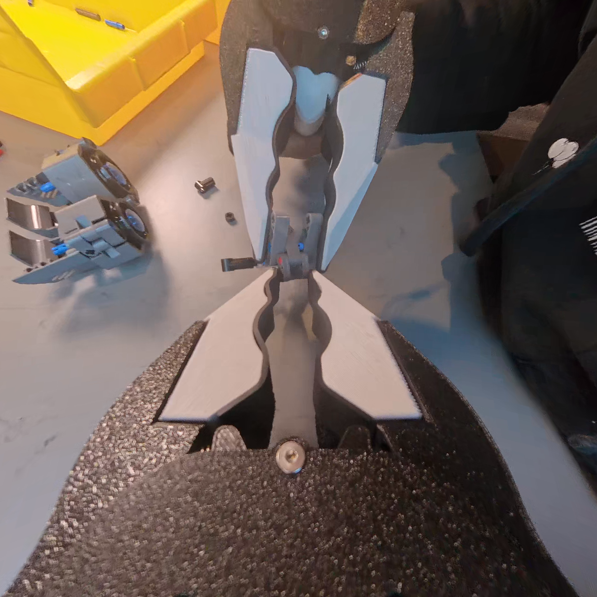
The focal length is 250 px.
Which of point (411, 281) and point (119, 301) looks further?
point (411, 281)

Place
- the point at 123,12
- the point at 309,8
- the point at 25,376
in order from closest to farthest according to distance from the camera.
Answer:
1. the point at 309,8
2. the point at 25,376
3. the point at 123,12

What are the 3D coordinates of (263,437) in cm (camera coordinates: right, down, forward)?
(-2.0, 8.0, 14.5)

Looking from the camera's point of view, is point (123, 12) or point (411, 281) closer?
point (411, 281)

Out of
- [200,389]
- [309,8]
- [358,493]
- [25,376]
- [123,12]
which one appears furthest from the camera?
[123,12]

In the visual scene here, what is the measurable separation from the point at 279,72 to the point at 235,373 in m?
0.144

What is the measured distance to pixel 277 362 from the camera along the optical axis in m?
0.165

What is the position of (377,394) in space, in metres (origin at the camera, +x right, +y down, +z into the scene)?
(0.022, 0.027, 0.069)

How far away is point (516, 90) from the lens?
0.850 feet

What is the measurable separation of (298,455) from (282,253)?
0.104 meters

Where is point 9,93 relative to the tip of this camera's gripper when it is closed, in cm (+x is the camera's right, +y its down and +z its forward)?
(-23.1, -14.9, 4.7)

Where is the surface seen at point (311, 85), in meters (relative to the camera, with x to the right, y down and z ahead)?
(0.008, -0.123, 0.145)

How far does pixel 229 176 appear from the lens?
8.95 inches

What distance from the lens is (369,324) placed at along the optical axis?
9.5cm

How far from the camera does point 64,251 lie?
151 millimetres

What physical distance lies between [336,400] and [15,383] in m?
0.189

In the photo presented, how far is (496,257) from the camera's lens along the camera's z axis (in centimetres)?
21.8

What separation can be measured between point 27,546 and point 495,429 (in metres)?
0.259

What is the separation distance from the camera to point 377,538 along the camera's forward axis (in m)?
0.042

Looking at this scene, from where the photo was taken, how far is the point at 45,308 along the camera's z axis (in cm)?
16.2

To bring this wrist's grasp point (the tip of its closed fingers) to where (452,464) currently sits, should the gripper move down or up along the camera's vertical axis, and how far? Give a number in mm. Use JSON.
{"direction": "down", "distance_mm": 51}

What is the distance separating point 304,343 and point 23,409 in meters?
0.163

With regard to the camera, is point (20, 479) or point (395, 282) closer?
point (20, 479)

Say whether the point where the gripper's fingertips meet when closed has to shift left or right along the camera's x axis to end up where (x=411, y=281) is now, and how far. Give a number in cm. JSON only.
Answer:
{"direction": "right", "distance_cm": 9.1}

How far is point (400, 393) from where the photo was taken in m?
0.069

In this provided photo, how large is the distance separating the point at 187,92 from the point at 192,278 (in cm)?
22.9

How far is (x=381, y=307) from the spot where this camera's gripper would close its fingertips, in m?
0.075
